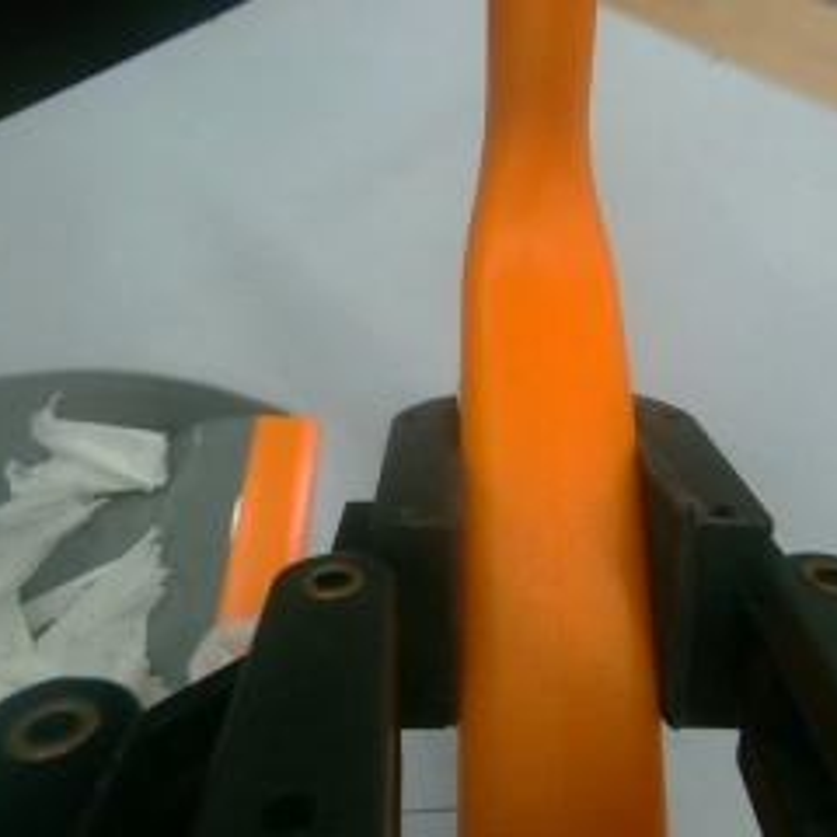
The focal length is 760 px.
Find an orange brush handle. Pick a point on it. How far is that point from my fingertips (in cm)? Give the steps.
Where the fingertips would meet: pixel (529, 462), depth ≈ 11.2 cm
Orange brush handle: pixel (559, 716), depth ≈ 7.8 cm
Ahead = object depth - fingertip depth = 7.8 - 11.2 = -3.4 cm
Right of the fingertips ≈ 0.0 cm
Down from the fingertips ≈ 2.4 cm
Distance = √(ahead² + right² + down²) = √((-3.4)² + 0.0² + 2.4²) = 4.2 cm
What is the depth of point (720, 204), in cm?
25.2
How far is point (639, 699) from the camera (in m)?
0.079
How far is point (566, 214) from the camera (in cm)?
11.2
